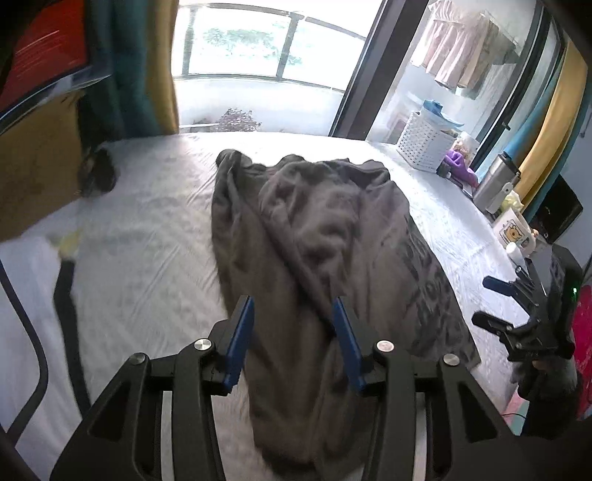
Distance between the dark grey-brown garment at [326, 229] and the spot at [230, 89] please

168.3 cm.

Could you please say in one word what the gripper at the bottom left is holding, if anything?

Nothing

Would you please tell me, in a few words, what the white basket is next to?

The window

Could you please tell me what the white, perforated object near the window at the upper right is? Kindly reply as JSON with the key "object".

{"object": "basket"}

